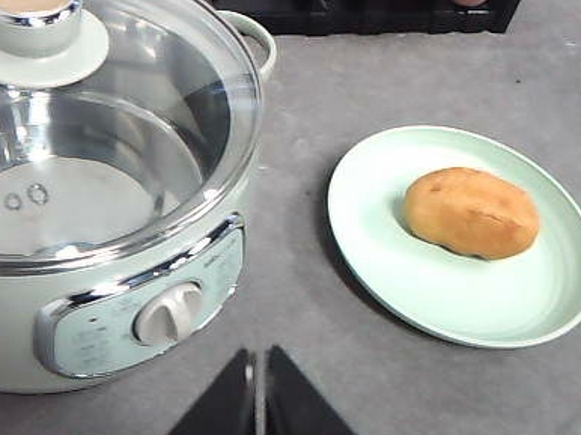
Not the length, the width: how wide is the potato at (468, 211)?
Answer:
approximately 6.2 centimeters
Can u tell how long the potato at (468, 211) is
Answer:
approximately 9.5 centimeters
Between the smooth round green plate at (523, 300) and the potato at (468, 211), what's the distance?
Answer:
approximately 7.8 centimeters
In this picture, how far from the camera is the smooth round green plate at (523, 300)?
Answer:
approximately 49.4 centimeters
